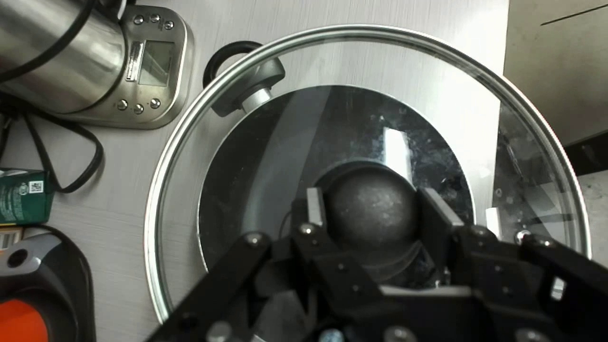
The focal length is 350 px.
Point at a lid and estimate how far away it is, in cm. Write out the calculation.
Position in the image: (364, 98)
Opposite edges: (151, 188), (548, 127)
Apparent span = √((548 - 151)² + (188 - 127)²) = 402 px
Real span ≈ 25.2 cm
Distance from the camera = focal length × real span / apparent span = 350 × 25.2 / 402 = 21.9 cm
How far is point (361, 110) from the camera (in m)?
0.234
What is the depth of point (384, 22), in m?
0.450
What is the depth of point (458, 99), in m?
0.238
